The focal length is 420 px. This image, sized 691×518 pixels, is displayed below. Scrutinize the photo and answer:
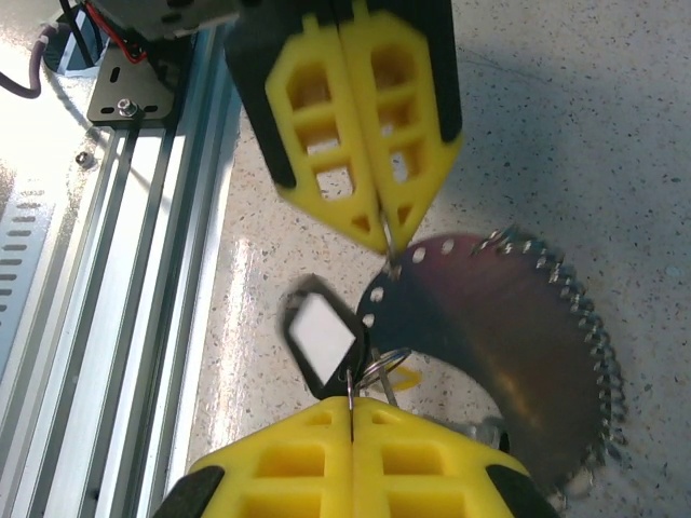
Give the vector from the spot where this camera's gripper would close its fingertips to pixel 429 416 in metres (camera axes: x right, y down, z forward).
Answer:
(0.044, 0.050, 0.140)

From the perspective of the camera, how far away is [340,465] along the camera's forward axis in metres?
0.064

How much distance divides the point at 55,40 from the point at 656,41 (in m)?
0.485

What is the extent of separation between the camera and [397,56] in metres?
0.100

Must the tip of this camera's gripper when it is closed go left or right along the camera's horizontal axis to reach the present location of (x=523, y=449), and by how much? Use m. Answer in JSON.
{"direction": "right", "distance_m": 0.065}

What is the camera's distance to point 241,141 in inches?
12.20

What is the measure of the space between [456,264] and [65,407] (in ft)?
0.822

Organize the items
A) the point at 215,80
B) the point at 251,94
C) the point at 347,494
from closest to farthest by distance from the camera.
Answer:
the point at 347,494, the point at 251,94, the point at 215,80

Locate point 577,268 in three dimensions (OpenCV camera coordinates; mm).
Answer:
(139, 3, 255)

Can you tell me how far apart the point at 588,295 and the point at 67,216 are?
351 millimetres

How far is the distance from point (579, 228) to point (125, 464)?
1.004 feet

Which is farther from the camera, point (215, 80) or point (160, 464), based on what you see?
point (215, 80)

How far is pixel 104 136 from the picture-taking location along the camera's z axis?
1.054 ft

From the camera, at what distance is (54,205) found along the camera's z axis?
0.997 feet

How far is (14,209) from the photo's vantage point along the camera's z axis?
1.004 feet

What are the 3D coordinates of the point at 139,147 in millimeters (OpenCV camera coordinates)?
(-156, -88, 316)

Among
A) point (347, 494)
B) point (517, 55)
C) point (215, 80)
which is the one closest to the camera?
point (347, 494)

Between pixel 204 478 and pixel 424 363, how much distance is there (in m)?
0.196

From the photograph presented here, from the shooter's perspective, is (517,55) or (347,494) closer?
(347,494)

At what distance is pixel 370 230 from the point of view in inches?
4.60

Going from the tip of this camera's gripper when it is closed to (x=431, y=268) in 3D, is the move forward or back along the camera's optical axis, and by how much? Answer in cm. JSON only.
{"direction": "forward", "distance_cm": 4.5}

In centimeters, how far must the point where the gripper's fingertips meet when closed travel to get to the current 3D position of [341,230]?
4.9

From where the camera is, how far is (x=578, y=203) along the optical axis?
269 millimetres

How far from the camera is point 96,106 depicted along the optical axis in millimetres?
321

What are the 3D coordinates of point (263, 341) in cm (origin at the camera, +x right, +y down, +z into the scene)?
(-5.0, 4.7, 25.6)

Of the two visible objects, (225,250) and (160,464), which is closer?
(160,464)

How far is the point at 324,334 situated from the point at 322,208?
3.3cm
